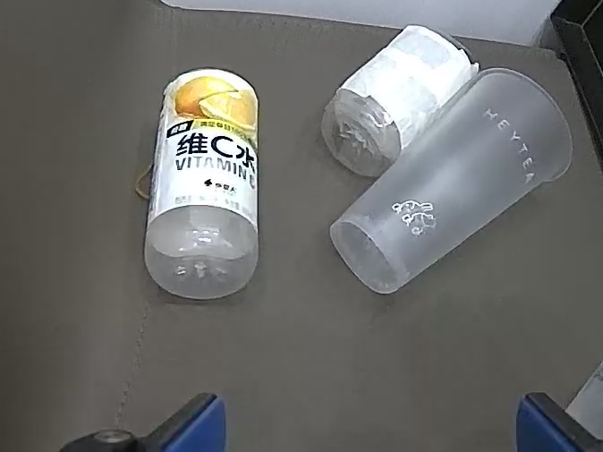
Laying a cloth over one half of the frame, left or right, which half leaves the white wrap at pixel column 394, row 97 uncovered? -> left
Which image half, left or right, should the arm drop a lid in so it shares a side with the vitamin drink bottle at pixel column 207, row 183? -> left
